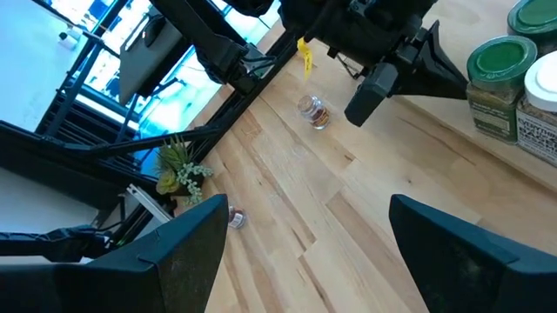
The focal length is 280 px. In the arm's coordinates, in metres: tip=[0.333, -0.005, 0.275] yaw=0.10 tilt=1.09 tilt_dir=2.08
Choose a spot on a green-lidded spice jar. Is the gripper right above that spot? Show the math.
Green-lidded spice jar: at (501, 60)
Going straight down, the gripper lands at: (456, 293)
Gap right in the image ≈ 0.105 m
Gap up in the image ≈ 0.142 m
Image right, in the arm's axes = (cos(yaw), sin(yaw)) = (cos(0.10), sin(0.10)) = (0.995, 0.100)
Image up, in the arm's axes = (-sin(yaw), cos(yaw)) = (-0.100, 0.995)
Move = gap right × image right + gap up × image up = 0.105 × (0.995, 0.100) + 0.142 × (-0.100, 0.995) = (0.090, 0.152) m
Target = tip + move = (0.333, -0.005) + (0.090, 0.152) = (0.423, 0.147) m
Length of the move = √(0.090² + 0.152²) = 0.177 m
Lined up (within 0.02 m)? 0.177 ≥ 0.02, so no
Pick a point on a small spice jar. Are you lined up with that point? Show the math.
Small spice jar: at (314, 111)
Going straight down, the gripper lands at: (456, 293)
Gap right in the image ≈ -0.127 m
Gap up in the image ≈ 0.296 m
Image right, in the arm's axes = (cos(yaw), sin(yaw)) = (cos(0.10), sin(0.10)) = (0.995, 0.100)
Image up, in the arm's axes = (-sin(yaw), cos(yaw)) = (-0.100, 0.995)
Move = gap right × image right + gap up × image up = -0.127 × (0.995, 0.100) + 0.296 × (-0.100, 0.995) = (-0.156, 0.282) m
Target = tip + move = (0.333, -0.005) + (-0.156, 0.282) = (0.177, 0.277) m
Length of the move = √((-0.156)² + 0.282²) = 0.322 m
Lined up (within 0.02 m)? 0.322 ≥ 0.02, so no
